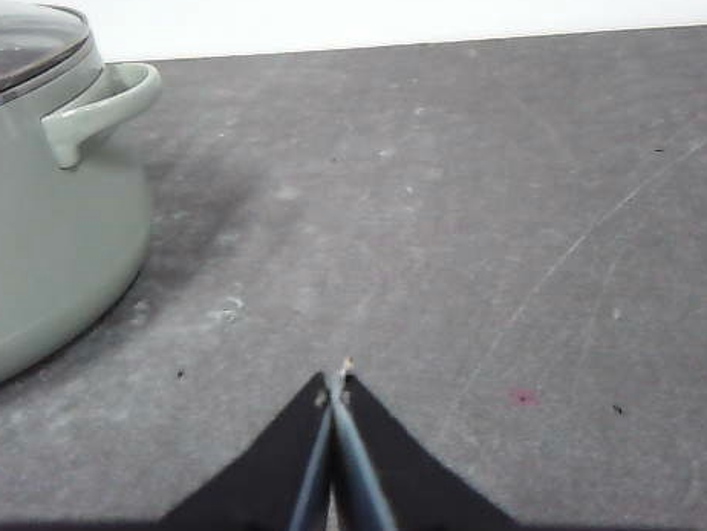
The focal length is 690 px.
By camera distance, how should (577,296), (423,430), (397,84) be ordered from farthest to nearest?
(397,84) → (577,296) → (423,430)

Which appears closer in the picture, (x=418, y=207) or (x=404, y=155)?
(x=418, y=207)

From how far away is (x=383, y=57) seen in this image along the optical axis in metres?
0.721

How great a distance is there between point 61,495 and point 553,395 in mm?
204

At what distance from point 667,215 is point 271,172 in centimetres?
26.9

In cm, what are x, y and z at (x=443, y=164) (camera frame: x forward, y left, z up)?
(49.2, -6.4, 7.2)

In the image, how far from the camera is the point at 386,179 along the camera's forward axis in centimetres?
48.3

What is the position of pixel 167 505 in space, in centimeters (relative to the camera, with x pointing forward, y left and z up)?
(26.5, 7.1, -9.2)

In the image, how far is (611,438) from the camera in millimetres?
273

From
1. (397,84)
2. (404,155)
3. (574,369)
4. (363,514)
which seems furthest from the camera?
(397,84)

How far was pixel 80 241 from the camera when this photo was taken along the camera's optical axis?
0.324 metres

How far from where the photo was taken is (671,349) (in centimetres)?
30.9

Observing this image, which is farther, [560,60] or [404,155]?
[560,60]

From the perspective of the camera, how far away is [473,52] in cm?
70.3

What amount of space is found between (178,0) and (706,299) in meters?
0.648

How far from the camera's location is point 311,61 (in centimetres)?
73.9

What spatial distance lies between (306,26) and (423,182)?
372 mm

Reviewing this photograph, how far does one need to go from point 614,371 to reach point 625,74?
38.3 cm

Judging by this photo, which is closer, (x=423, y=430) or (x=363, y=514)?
(x=363, y=514)

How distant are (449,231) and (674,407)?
168 millimetres

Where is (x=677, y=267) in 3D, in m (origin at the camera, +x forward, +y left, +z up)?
(0.361, -0.166, -0.001)

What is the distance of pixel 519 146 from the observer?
0.503m

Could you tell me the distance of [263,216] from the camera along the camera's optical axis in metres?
0.455
